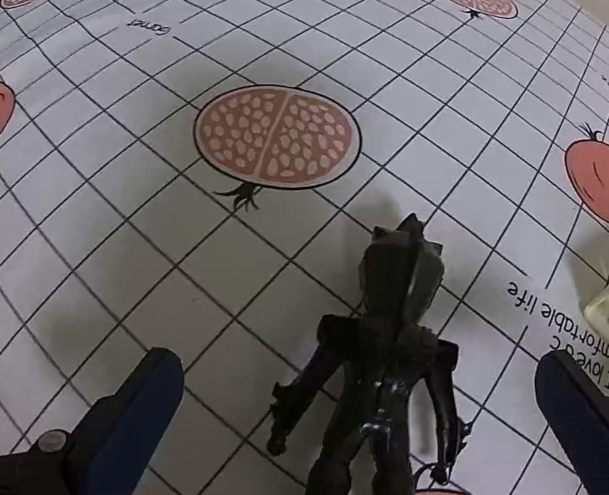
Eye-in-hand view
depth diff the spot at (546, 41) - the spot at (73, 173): 0.082 m
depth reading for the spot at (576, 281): 0.159 m
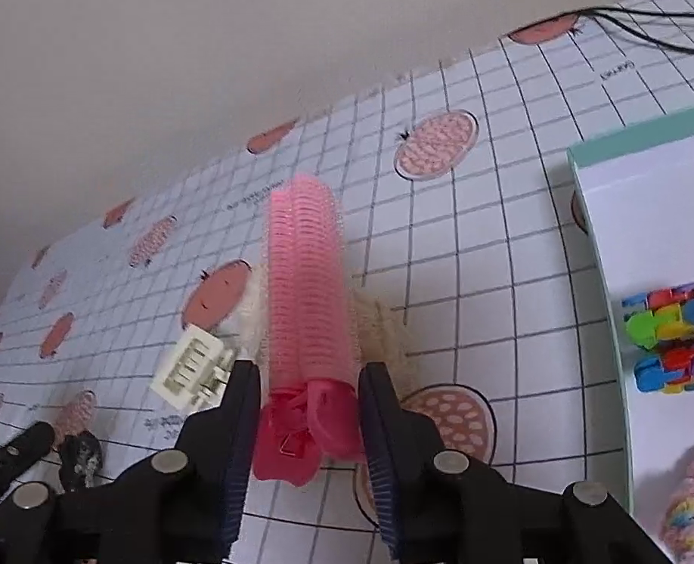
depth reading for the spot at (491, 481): 0.076 m
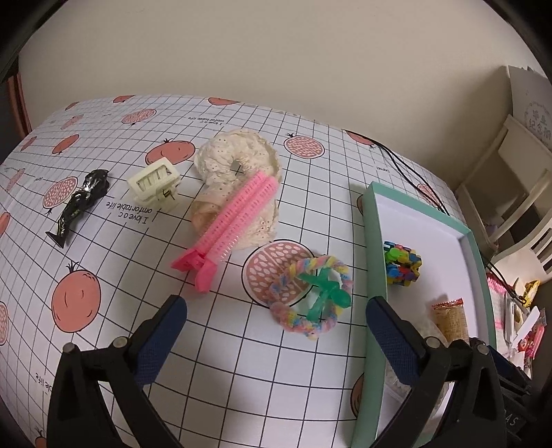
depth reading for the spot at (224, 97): 0.390 m
